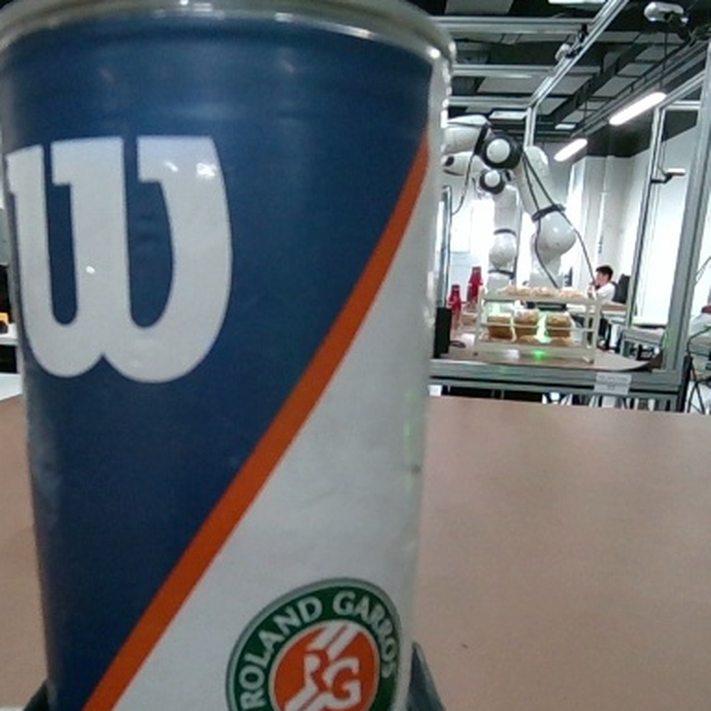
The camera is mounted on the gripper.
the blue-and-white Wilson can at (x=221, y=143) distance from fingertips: 125 millimeters
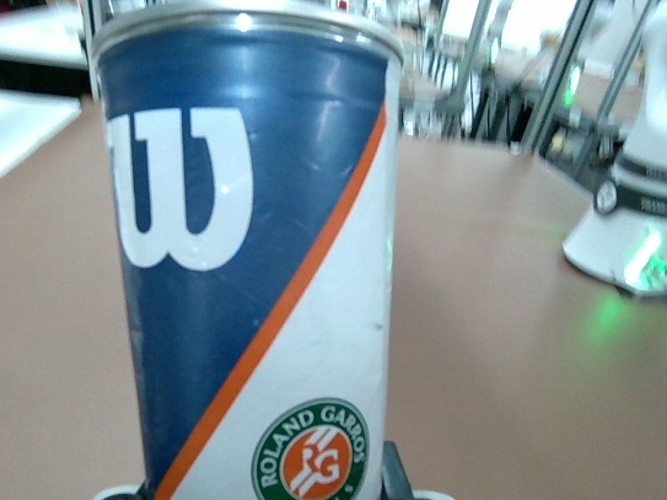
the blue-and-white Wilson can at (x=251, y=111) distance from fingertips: 124 millimeters
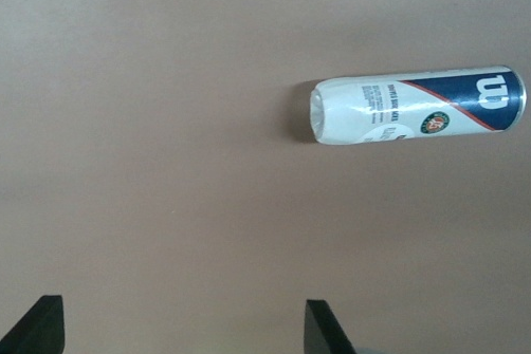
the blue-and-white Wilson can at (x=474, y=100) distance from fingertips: 412 millimeters
